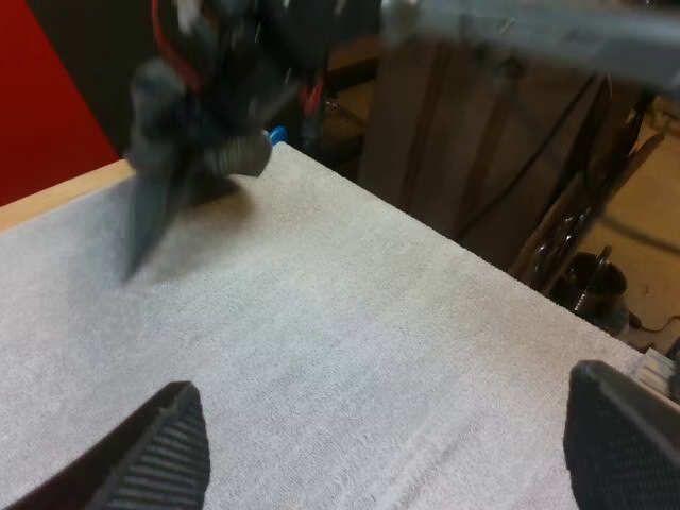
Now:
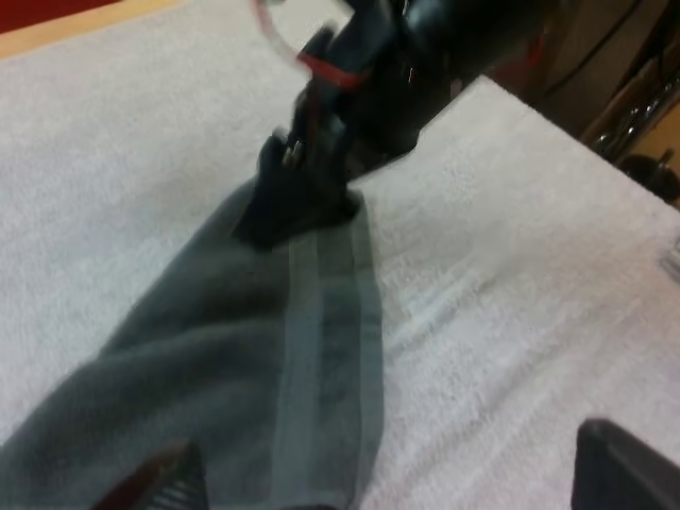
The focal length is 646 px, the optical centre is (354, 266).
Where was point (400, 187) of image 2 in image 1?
[351, 352]
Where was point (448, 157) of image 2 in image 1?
[396, 313]
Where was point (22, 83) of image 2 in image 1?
out of view
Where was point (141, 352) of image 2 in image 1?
out of view
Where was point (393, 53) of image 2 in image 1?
moved
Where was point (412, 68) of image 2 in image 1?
moved
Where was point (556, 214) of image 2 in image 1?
[508, 362]
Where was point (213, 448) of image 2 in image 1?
out of view
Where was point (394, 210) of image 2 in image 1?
[348, 379]
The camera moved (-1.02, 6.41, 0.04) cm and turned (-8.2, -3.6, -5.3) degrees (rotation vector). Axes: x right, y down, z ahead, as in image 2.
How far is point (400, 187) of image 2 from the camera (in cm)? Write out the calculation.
Same point in image 1: (351, 352)
Lens distortion: small
With the camera's turn undone = (351, 352) rotated by (8.2, 3.6, 5.3) degrees = (388, 260)
Parallax in y = 260 - 187 = 73 px
Pixels from centre = 260 - 266 = -6 px
Depth = (focal length × move down - pixels from centre × move ahead) / parallax = (646 × 6.41 - (-6) × 0.04) / 73 = (4140.86 - (-0.24)) / 73 = 4141.1 / 73 = 56.7 cm
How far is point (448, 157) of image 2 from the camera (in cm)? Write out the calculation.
Same point in image 1: (396, 313)
Lens distortion: small
With the camera's turn undone = (396, 313) rotated by (8.2, 3.6, 5.3) degrees = (437, 226)
Parallax in y = 226 - 157 = 69 px
Pixels from centre = 226 - 266 = -40 px
Depth = (focal length × move down - pixels from centre × move ahead) / parallax = (646 × 6.41 - (-40) × 0.04) / 69 = (4140.86 - (-1.6)) / 69 = 4142.46 / 69 = 60.0 cm
